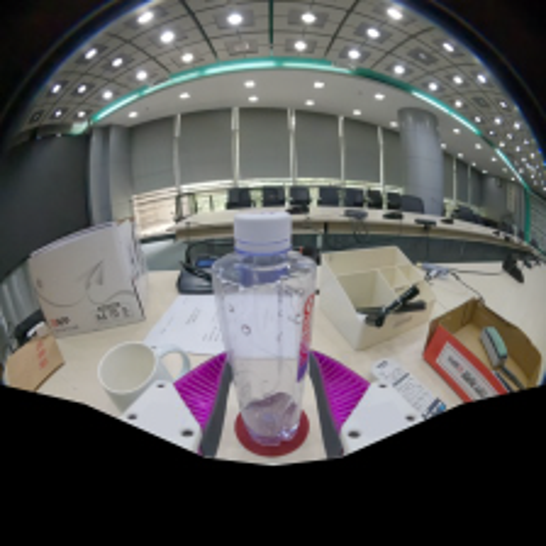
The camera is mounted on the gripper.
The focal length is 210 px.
**What's the spatial distance between the surface at (159, 337) and the white cup at (127, 374)?**
Roughly 0.16 metres

**What is the distance between the camera and the white cup at (127, 374)?**
Roughly 0.20 metres

**Hey, which is nearer the camera, the surface at (135, 344) or the surface at (174, 152)?**
The surface at (135, 344)

**So which is further, the surface at (439, 276) or the surface at (259, 115)?**
The surface at (259, 115)

**From the camera, how far is the surface at (279, 166)?**
Roughly 4.63 metres

**Check the photo: how much farther is the surface at (293, 149) than the surface at (159, 337)?**
Roughly 4.17 metres

**Q: distance between the surface at (135, 344) and the surface at (439, 276)?**
Roughly 0.82 metres

**How far off is the surface at (259, 115) from the surface at (279, 166)?**
Roughly 1.43 metres

